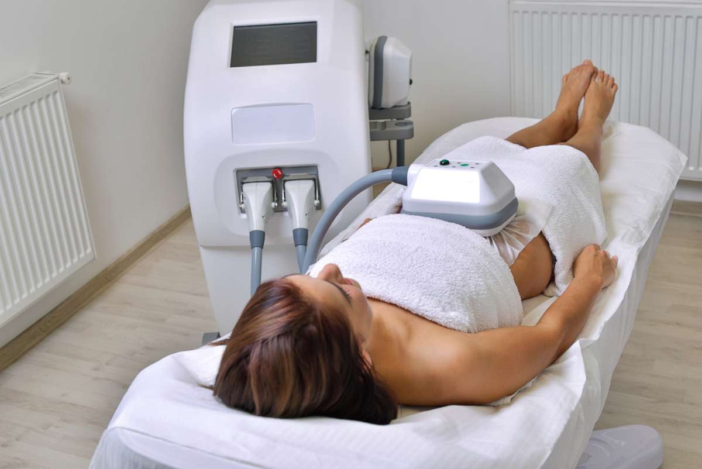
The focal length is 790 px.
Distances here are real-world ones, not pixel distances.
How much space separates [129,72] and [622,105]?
1.68 m

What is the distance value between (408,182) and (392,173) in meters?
0.03

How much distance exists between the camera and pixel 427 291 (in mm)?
1232

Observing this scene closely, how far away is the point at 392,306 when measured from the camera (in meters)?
1.23

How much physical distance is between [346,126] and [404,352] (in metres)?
0.74

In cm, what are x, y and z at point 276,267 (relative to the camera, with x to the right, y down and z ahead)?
(-18, 8, 194)

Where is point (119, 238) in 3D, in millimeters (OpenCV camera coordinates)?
(-783, 13, 2676)

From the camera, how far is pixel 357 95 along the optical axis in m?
1.75

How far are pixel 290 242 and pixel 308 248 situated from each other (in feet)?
0.91

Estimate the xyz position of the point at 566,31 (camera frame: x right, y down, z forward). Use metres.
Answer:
(0.73, -0.69, 2.70)

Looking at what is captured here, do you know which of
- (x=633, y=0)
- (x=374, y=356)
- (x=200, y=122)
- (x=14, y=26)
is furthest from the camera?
(x=633, y=0)

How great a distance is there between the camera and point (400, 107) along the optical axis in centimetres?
199

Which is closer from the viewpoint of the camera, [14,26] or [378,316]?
[378,316]

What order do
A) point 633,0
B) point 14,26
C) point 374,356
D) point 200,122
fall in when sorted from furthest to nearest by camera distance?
1. point 633,0
2. point 14,26
3. point 200,122
4. point 374,356

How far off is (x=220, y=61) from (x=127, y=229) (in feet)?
3.59

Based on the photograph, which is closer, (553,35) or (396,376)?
(396,376)

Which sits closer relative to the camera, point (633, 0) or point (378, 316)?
point (378, 316)

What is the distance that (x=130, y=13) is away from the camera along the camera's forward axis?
8.67 ft

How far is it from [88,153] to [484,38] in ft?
4.72

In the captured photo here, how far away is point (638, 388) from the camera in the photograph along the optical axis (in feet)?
6.39

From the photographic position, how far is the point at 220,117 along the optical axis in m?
1.76

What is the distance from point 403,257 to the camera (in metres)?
1.29

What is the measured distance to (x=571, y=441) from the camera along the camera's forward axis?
1.11 meters
